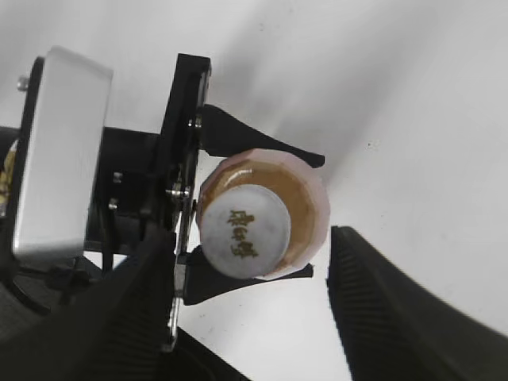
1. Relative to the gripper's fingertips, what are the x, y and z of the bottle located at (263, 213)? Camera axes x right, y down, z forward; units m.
(0.004, -0.014, -0.003)
